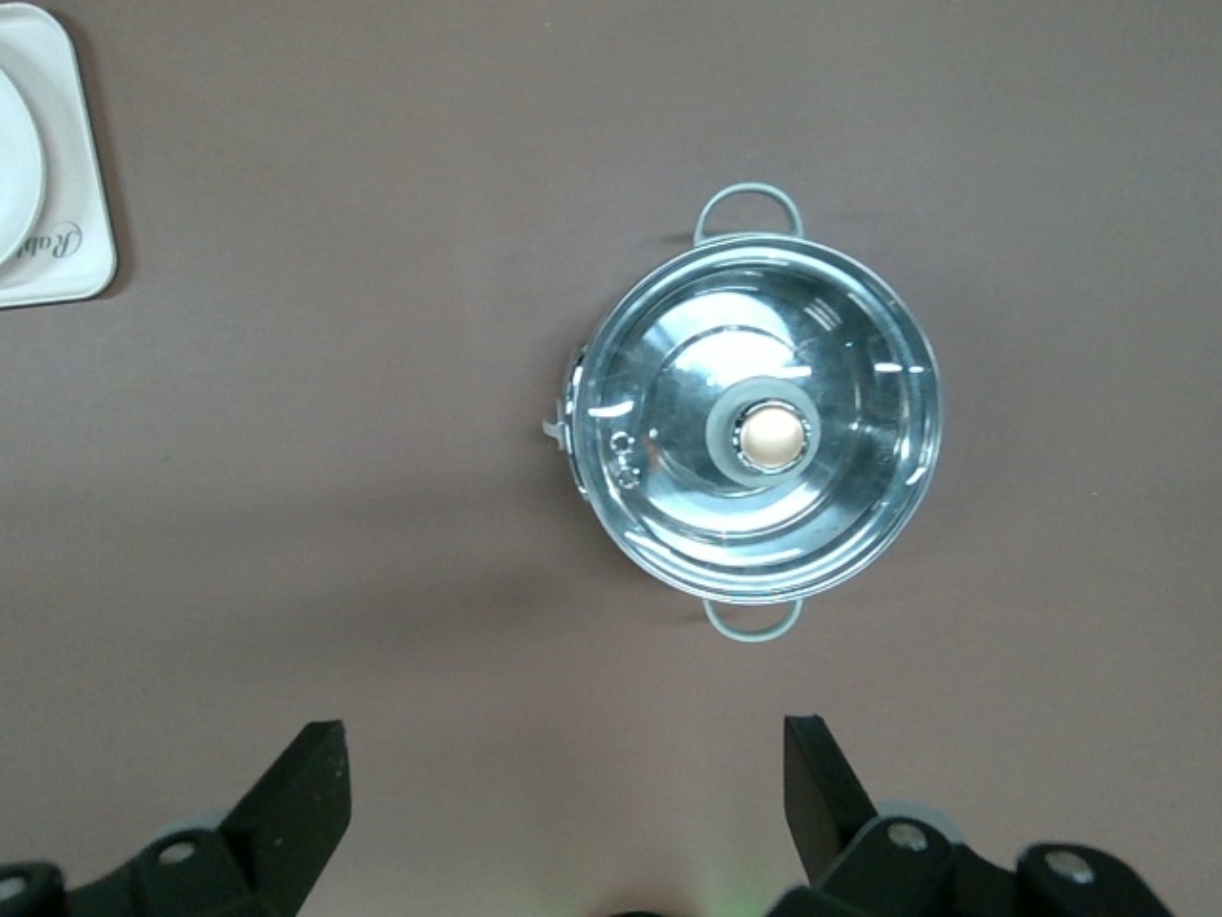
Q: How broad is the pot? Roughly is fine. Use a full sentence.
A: The pot measures 0.24 m across.
